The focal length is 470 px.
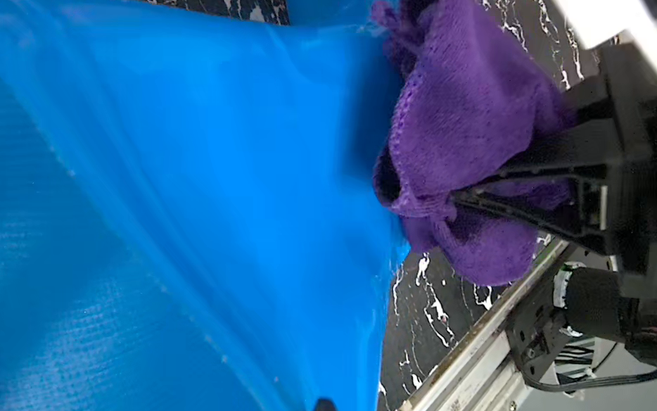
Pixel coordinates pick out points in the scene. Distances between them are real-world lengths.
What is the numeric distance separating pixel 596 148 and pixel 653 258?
46 millimetres

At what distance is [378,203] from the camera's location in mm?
204

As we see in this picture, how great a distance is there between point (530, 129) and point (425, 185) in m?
0.053

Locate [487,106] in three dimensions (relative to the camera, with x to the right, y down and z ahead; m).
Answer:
(0.065, -0.039, 0.197)

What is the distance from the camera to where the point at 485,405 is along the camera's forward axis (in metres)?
0.446

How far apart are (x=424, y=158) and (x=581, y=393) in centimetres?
46.5

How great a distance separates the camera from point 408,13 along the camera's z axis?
0.672 feet

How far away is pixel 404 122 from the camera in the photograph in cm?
19.2

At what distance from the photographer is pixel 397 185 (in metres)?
0.207

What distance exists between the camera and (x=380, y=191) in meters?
0.201

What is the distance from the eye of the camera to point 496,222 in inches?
9.23

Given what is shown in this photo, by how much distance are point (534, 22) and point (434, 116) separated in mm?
371

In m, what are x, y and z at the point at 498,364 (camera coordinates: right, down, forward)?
(0.155, 0.135, 0.460)

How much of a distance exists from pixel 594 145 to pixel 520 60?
0.148ft

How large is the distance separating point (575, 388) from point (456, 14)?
18.48 inches

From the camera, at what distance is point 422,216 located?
8.60 inches

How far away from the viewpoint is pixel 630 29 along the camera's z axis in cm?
15.7

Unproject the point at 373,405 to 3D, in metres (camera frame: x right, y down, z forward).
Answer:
(0.014, 0.058, 0.157)
